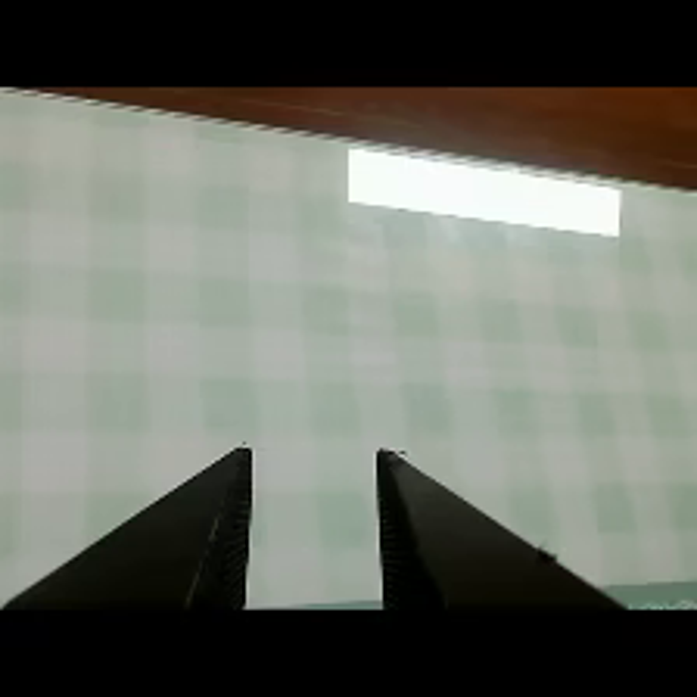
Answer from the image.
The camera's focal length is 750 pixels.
(1) What distance is pixel (x=549, y=365) from the camera at? [centimeters]
Solution: 62.3cm
(2) How far is pixel (x=147, y=147) from pixel (x=614, y=443)? [centimeters]
Solution: 44.2cm
(3) Distance of pixel (x=147, y=147) from the lens? [centimeters]
Solution: 56.7cm
(4) How far is pixel (x=636, y=322) from pixel (x=328, y=241)? [centimeters]
Solution: 29.4cm
(5) Pixel (x=371, y=163) from pixel (x=315, y=574), distance? [centimeters]
Solution: 34.0cm
(6) From this vantage point, how far off is pixel (x=315, y=574)? [centimeters]
Solution: 50.3cm
(7) Range to pixel (x=371, y=163)? [centimeters]
Solution: 63.3cm
(8) How far into the scene is pixel (x=328, y=241), counting from the camera? [centimeters]
Solution: 59.2cm
